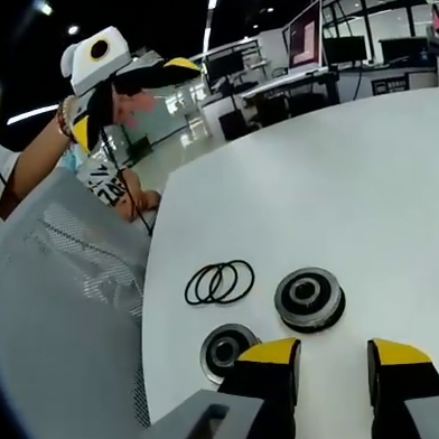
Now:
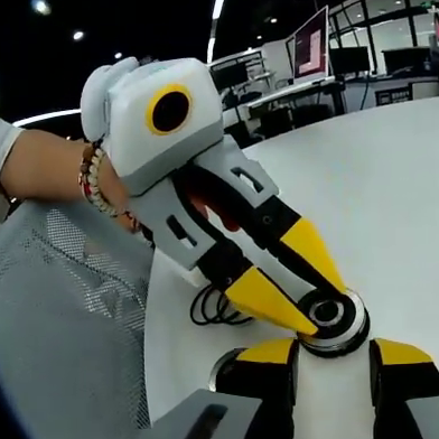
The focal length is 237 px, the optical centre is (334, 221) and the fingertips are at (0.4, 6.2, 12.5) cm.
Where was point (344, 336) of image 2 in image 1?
[321, 312]
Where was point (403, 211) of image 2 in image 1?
[390, 198]
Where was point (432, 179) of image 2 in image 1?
[420, 169]
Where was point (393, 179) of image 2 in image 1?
[382, 168]
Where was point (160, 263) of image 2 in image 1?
[157, 248]
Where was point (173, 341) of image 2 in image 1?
[168, 322]
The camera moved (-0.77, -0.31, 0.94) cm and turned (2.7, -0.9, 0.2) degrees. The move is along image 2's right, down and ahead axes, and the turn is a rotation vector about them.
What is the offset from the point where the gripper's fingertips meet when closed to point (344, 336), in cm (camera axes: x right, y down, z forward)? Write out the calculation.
In image 1: (321, 312)
Lens distortion: too large to triangulate
Estimated depth ≈ 11.3 cm
Right of the camera ≈ 0.5 cm
Down from the camera ≈ 6.0 cm
From the fingertips = (right, down, depth) - fingertips = (0.5, 6.0, 11.3) - (0.4, 6.2, 12.5) = (0.1, -0.2, -1.2) cm
Is that point where the fingertips would close? yes
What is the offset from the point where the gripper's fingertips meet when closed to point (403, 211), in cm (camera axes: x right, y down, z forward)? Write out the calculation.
In image 1: (390, 198)
Lens distortion: too large to triangulate
Estimated depth ≈ 21.9 cm
Right of the camera = (x - centre x) · depth / focal length = (403 - 334) · 21.9 / 237 = 6.4 cm
Down from the camera = (y - centre y) · depth / focal length = (211 - 221) · 21.9 / 237 = -0.9 cm
From the fingertips = (right, down, depth) - fingertips = (6.4, -0.9, 21.9) - (0.4, 6.2, 12.5) = (6.0, -7.1, 9.4) cm
Is that point where the fingertips would close? no
